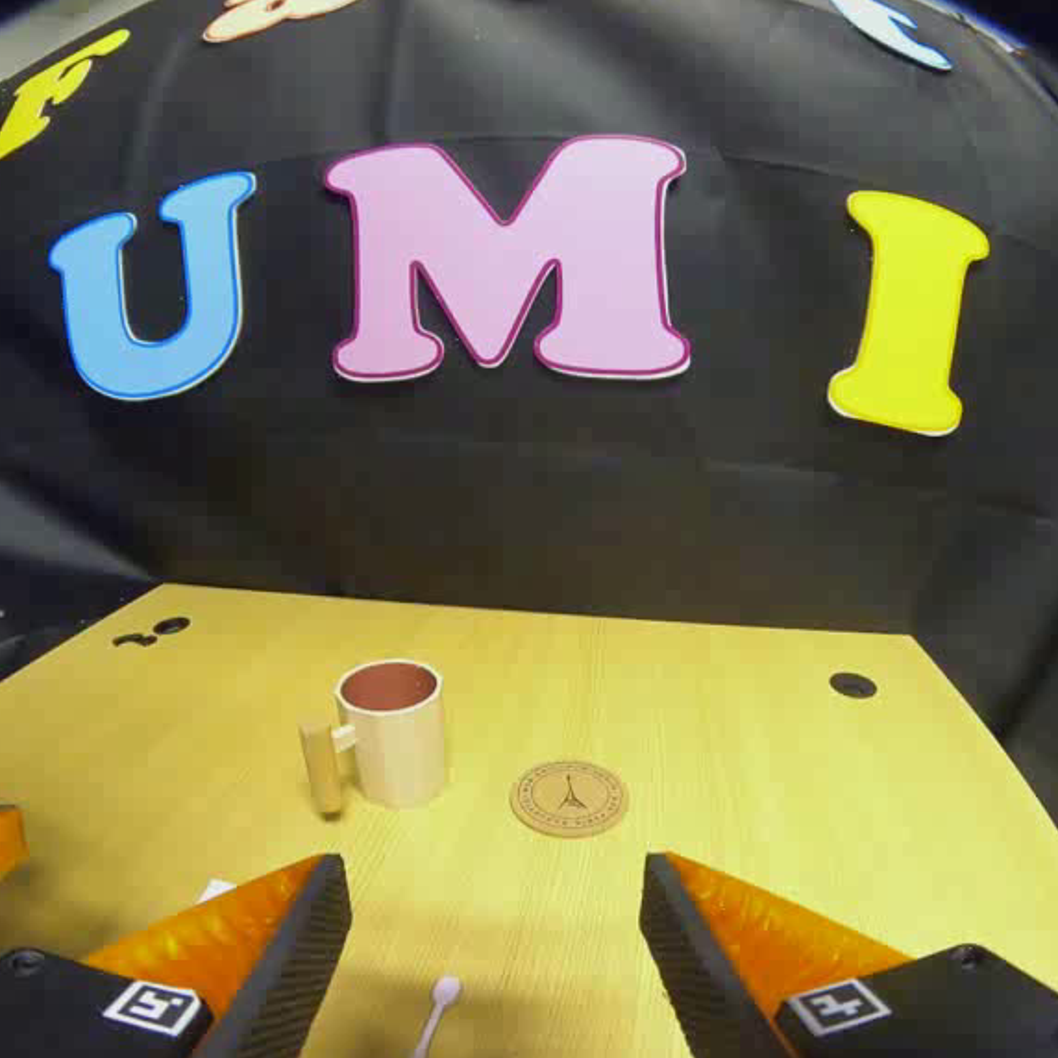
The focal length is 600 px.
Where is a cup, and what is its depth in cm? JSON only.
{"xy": [387, 694], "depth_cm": 43.8}
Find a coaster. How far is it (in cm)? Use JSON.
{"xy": [568, 796], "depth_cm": 41.8}
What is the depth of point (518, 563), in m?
0.70
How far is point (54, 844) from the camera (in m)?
0.35
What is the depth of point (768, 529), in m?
0.61
